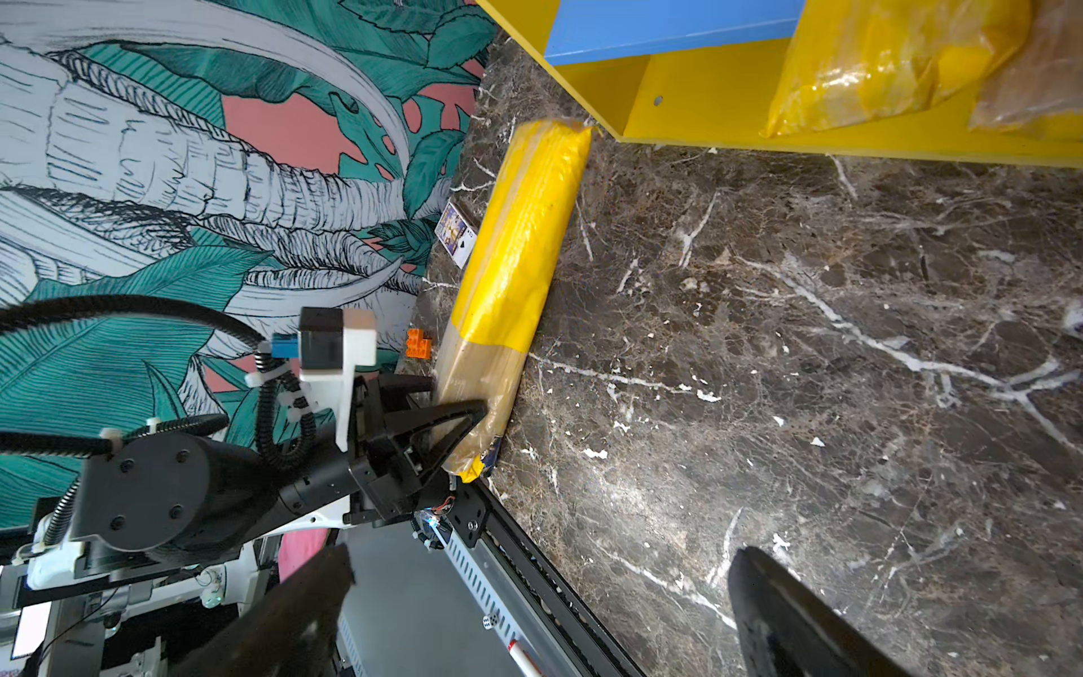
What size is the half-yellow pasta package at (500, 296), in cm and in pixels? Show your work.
Physical size ≈ 26.7 cm
Endpoints: (447, 470), (555, 119)
Size in pixels = √((555 − 447)² + (470 − 119)²) = 367 px
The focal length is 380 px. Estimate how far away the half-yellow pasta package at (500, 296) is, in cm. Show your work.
Depth = focal length × physical size / size in pixels = 380 × 26.7 / 367 = 27.6 cm
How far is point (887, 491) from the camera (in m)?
0.260
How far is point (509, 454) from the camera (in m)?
0.511
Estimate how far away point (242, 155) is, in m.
0.531
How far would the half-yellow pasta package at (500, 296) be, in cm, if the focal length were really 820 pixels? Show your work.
Depth = focal length × physical size / size in pixels = 820 × 26.7 / 367 = 59.7 cm
